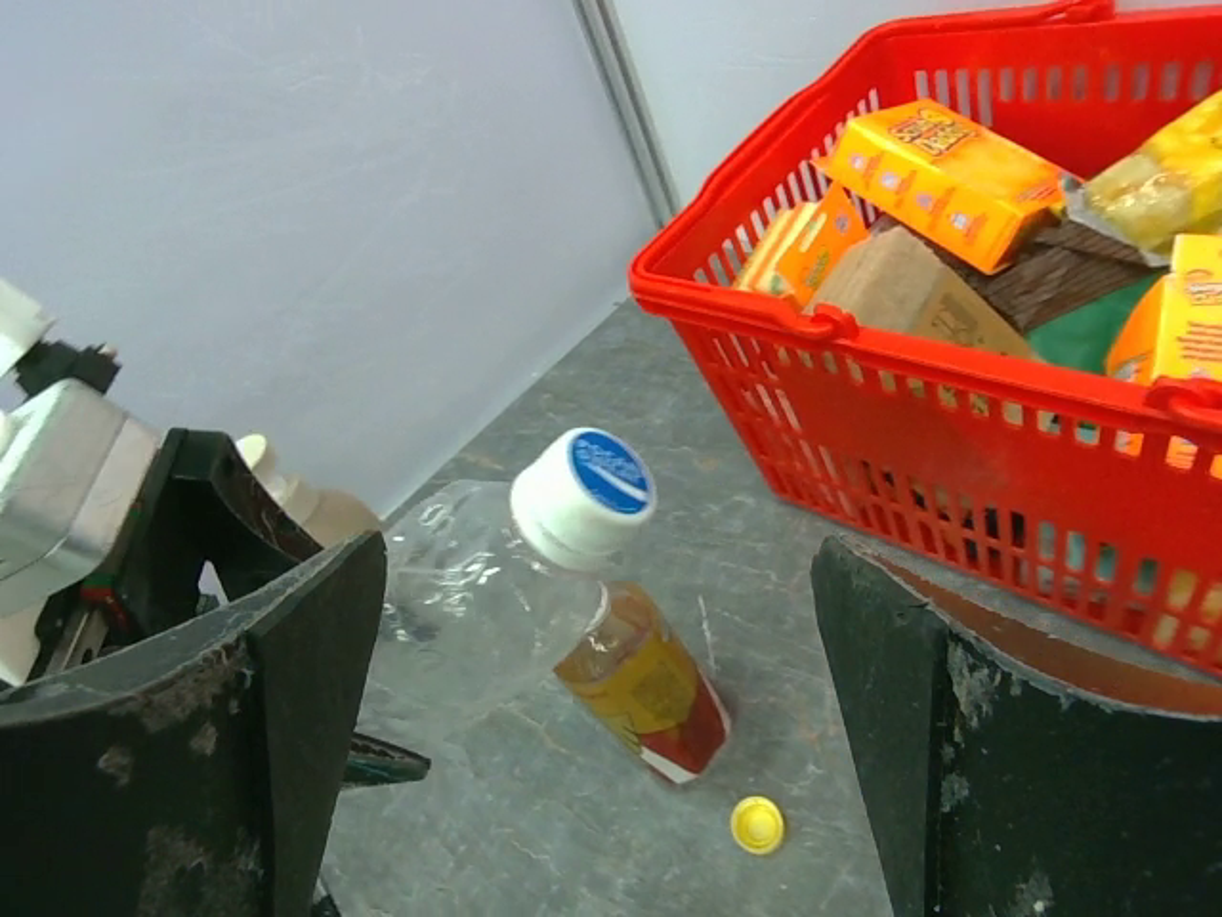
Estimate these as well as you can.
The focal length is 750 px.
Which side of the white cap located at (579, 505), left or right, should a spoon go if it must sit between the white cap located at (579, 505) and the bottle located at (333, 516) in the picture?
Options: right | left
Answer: left
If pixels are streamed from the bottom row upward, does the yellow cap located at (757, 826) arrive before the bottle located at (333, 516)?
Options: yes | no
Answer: yes
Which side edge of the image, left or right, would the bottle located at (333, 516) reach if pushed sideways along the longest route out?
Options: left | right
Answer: right
